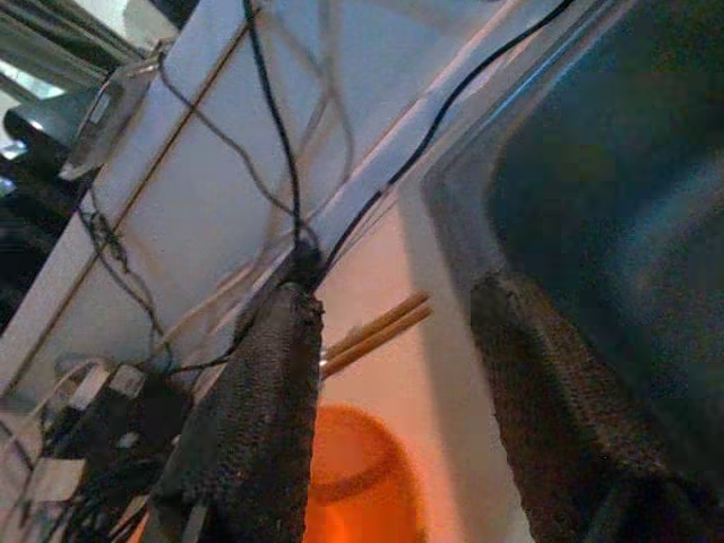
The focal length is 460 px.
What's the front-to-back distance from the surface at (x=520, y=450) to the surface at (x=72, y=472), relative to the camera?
41.9 cm.
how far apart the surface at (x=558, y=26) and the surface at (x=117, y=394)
57.0 cm.
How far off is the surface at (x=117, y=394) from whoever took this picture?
51.9 cm.
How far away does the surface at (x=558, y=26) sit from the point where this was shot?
36.2 cm.
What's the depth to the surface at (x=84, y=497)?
49.1 cm.
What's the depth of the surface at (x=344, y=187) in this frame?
47.2 cm.
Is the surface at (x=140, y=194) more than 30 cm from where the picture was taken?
Yes.
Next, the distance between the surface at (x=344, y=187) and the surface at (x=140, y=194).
20.2 cm.
